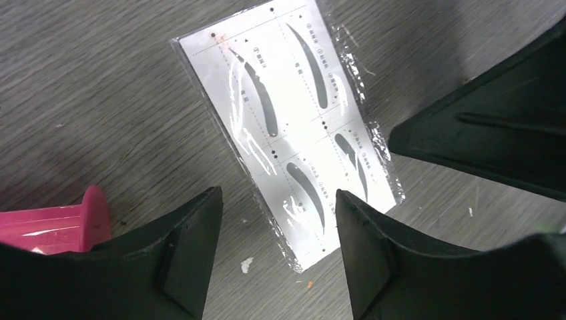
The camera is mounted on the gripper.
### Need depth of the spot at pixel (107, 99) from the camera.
13.7 centimetres

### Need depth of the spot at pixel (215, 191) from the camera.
14.3 centimetres

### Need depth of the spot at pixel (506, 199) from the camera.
24.6 centimetres

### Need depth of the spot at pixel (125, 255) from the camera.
6.5 centimetres

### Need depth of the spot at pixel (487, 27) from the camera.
21.6 centimetres

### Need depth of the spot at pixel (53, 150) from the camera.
13.2 centimetres

